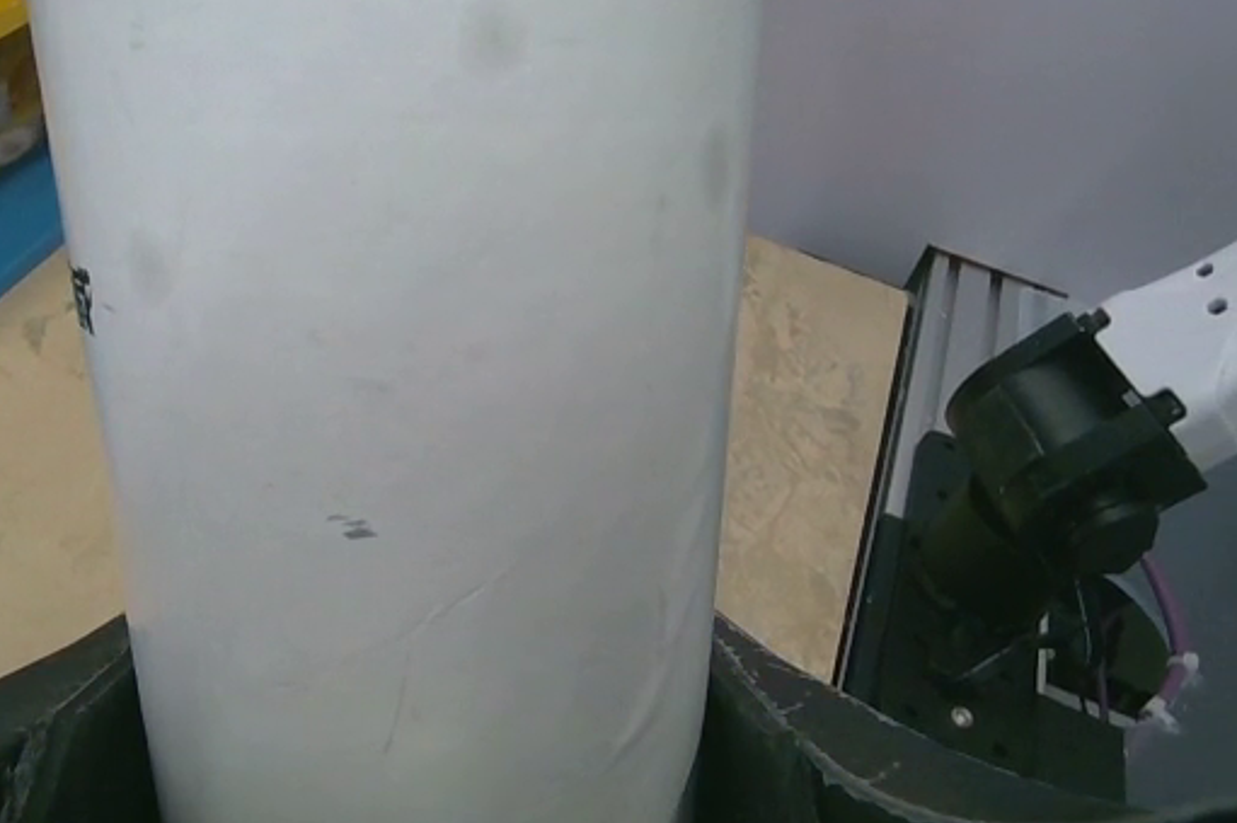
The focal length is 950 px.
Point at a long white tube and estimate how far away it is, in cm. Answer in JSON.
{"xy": [398, 122], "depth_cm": 6.0}
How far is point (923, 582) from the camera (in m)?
0.463
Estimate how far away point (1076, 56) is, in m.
0.552
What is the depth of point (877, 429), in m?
0.555
